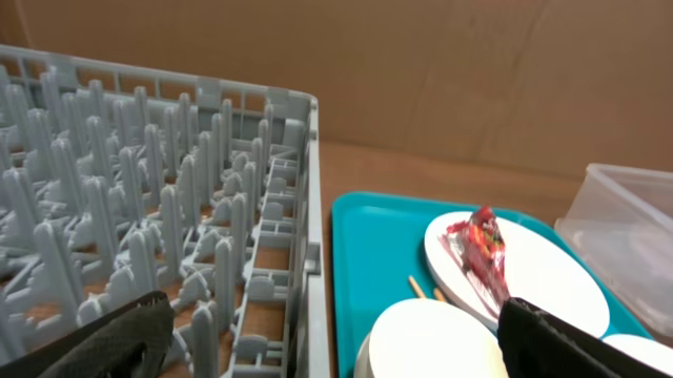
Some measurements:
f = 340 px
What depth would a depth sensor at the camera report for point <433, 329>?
19.1 cm.
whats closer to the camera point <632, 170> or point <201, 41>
Point <632, 170>.
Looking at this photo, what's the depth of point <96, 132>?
33.6 cm.
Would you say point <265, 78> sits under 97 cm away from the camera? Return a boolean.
True
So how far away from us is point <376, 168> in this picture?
55.5 cm.
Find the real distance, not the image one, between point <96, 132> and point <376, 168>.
37.5 cm.
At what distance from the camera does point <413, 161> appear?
60.6 cm.
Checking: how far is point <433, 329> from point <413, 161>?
44.2 cm.
